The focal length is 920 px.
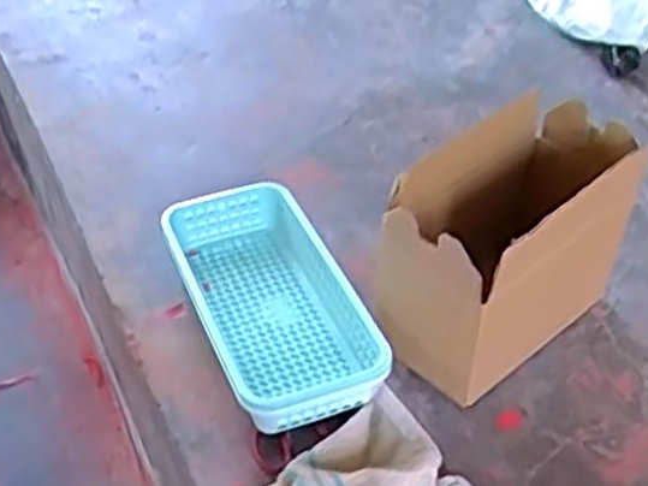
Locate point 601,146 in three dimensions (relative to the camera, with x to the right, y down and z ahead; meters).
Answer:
(0.228, -0.079, 0.762)

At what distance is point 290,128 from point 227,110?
0.086 meters

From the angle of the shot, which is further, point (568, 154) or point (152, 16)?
point (152, 16)

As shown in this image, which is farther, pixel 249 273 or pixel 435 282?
pixel 249 273

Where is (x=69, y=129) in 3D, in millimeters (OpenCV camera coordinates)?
(-290, -129, 1034)

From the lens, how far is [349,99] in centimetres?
108.0

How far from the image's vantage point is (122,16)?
1212mm

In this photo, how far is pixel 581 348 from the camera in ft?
2.706

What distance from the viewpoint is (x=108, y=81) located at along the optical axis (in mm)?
1086

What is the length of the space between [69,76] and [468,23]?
0.517 m

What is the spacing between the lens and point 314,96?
3.549ft

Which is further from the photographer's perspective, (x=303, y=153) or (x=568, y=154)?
(x=303, y=153)

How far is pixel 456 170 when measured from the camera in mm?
746

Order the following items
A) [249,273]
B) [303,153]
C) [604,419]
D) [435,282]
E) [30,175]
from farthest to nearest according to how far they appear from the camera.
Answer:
[30,175], [303,153], [249,273], [604,419], [435,282]

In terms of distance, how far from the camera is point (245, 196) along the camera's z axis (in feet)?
2.912

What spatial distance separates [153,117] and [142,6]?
24.7 centimetres

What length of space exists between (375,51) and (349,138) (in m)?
0.191

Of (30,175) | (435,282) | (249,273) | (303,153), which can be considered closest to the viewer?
(435,282)

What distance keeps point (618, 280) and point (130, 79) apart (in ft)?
1.966

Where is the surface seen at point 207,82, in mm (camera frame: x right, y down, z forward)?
(-143, -197, 1119)

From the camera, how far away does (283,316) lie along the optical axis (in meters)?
0.828

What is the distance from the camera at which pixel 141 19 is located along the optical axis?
1205 millimetres

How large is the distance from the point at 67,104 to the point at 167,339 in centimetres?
37.7
